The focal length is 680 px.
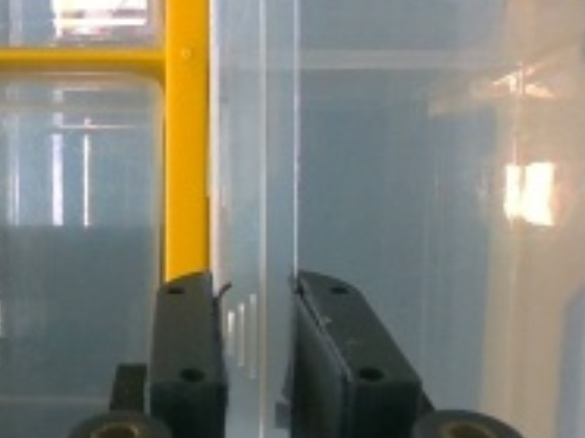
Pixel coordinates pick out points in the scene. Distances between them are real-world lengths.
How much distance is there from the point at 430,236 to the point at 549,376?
5.0 cm

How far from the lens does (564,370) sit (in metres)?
0.189

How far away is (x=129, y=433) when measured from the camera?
0.226ft

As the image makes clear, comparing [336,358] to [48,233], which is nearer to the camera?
[336,358]

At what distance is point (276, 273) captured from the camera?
3.46 inches

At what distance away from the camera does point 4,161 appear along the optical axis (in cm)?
19.0

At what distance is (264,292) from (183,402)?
0.79 inches

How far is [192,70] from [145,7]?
0.084ft

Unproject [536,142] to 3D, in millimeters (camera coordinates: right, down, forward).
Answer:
(59, -18, 180)

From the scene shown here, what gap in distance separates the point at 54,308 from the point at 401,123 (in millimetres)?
110

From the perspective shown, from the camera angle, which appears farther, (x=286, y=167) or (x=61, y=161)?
(x=61, y=161)

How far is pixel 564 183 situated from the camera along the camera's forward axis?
18.0 centimetres

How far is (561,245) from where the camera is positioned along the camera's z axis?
184 mm

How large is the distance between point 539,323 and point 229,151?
0.131m

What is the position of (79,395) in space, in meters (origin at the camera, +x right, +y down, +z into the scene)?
(-0.064, 0.053, 0.193)

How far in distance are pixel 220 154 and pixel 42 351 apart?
13.2 centimetres

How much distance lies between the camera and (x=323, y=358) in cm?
8.2

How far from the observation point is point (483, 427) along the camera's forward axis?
7.5 cm

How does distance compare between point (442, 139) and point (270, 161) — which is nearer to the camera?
point (270, 161)

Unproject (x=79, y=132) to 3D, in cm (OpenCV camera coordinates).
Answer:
(-6.2, -2.5, 19.3)

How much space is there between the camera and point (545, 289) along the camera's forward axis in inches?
7.40
